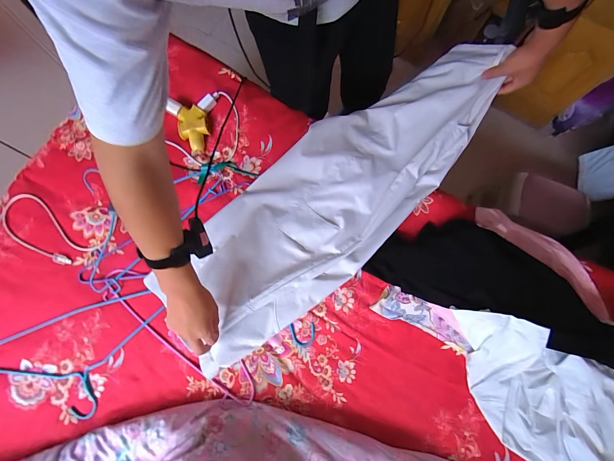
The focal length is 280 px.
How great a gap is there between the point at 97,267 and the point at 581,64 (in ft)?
5.587

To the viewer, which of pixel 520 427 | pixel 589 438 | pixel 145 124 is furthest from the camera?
pixel 520 427

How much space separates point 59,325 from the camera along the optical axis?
2.047ft

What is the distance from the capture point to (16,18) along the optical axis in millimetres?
864

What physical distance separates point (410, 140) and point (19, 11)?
1.211 m

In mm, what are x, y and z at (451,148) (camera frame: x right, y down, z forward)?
(320, -181, 628)

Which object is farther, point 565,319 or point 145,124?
point 565,319

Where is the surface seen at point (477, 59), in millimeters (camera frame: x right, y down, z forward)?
(368, -368, 613)

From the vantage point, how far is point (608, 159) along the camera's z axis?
916 mm

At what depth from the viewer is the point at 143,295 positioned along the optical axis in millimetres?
642

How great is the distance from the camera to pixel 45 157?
2.243 feet

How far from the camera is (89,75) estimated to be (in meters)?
0.264

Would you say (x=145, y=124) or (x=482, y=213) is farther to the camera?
(x=482, y=213)

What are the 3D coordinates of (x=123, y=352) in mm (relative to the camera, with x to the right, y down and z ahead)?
(-395, 264, 617)

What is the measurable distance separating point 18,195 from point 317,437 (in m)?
0.846

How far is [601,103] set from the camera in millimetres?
1102

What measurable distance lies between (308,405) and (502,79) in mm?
787

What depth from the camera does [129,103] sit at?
286 millimetres

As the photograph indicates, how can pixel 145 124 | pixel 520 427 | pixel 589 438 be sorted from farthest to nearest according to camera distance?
1. pixel 520 427
2. pixel 589 438
3. pixel 145 124

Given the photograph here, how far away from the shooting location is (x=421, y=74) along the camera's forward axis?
0.703m

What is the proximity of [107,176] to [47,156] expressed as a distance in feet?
1.687

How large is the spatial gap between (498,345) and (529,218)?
87.5 cm

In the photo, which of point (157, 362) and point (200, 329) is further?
point (157, 362)
